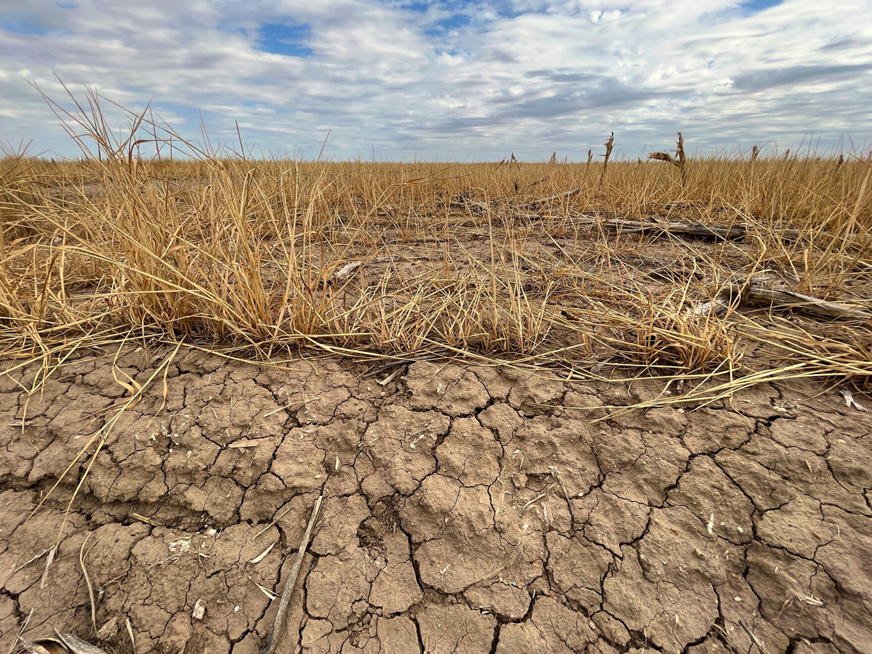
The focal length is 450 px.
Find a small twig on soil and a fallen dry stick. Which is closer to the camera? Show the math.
Small twig on soil: at (88, 582), depth ≈ 51.3 cm
Fallen dry stick: at (680, 228), depth ≈ 118.7 cm
Comparison: 51.3 < 118.7
Closer to the camera: small twig on soil
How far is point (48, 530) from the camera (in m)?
0.56
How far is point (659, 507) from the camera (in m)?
0.53
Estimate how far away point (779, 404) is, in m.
0.60
